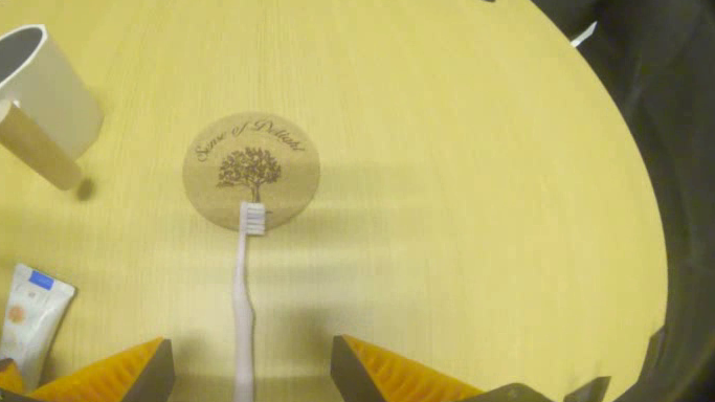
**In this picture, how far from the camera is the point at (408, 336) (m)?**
The point at (408, 336) sits about 0.204 m away.

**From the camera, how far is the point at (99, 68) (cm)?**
About 23.4 cm from the camera.

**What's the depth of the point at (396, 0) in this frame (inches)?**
14.1 in.

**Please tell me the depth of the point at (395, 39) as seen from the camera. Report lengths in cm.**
31.8 cm, roughly.

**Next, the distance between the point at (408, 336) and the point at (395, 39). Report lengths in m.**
roughly 0.309 m

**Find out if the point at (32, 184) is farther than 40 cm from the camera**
No

